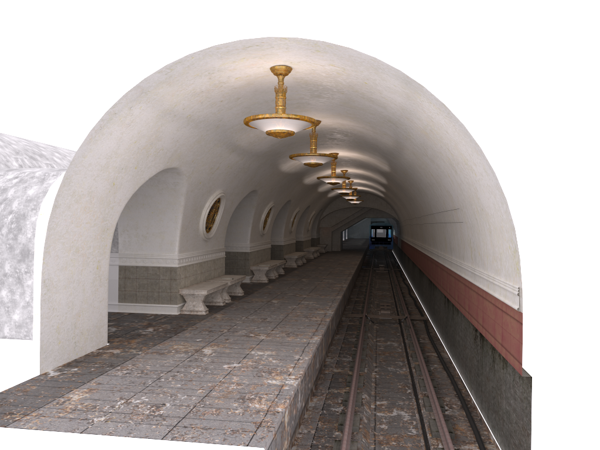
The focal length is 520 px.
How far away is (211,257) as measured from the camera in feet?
41.9

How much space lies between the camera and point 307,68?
7045mm

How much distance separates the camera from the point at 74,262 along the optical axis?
7.01 m

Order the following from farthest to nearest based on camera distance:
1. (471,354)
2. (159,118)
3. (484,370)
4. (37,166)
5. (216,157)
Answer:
(37,166) > (216,157) > (471,354) > (484,370) > (159,118)

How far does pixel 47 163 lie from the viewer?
38.7 feet

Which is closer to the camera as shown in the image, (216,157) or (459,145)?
(459,145)

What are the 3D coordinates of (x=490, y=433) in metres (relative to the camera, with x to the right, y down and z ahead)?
(2.63, 2.89, 7.18)

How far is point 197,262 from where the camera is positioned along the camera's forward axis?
11727mm

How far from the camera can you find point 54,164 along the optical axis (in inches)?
475

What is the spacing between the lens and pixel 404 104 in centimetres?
695

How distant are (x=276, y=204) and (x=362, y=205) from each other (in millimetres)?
16346

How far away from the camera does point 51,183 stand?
8.65 m

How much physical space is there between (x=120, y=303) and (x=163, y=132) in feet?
15.1

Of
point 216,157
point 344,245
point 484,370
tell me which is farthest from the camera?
point 344,245

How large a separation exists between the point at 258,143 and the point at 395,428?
6.52 m

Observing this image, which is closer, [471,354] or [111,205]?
[111,205]

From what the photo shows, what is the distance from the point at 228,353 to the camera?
7.50 meters

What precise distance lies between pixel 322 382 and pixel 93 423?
5334 millimetres

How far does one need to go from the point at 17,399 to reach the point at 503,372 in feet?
18.9

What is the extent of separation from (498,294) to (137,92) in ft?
16.9

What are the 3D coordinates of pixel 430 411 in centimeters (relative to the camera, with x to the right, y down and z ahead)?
(204, 290, 809)

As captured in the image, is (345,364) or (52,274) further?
(345,364)

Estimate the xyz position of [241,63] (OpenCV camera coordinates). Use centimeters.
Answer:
(-76, -210, 676)
